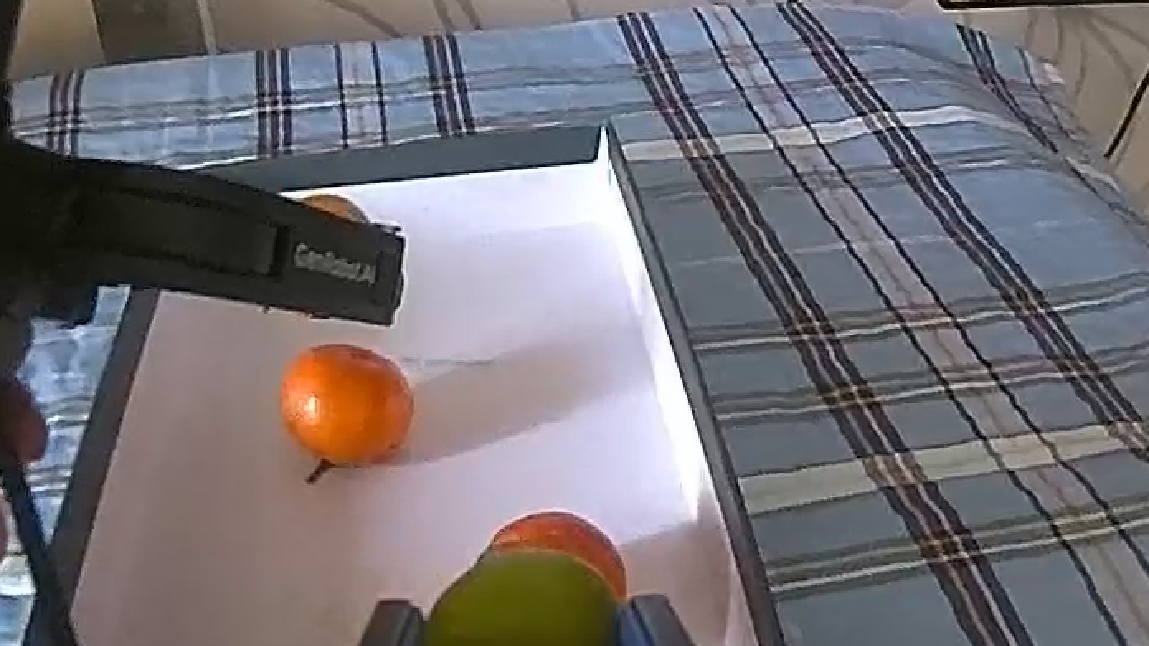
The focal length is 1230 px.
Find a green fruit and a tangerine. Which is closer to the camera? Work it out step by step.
Green fruit: pixel (520, 645), depth ≈ 13.9 cm
Tangerine: pixel (347, 405), depth ≈ 35.4 cm
Comparison: 13.9 < 35.4
Closer: green fruit
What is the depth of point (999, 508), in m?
0.334
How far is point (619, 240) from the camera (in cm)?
45.1
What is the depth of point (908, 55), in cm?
58.8
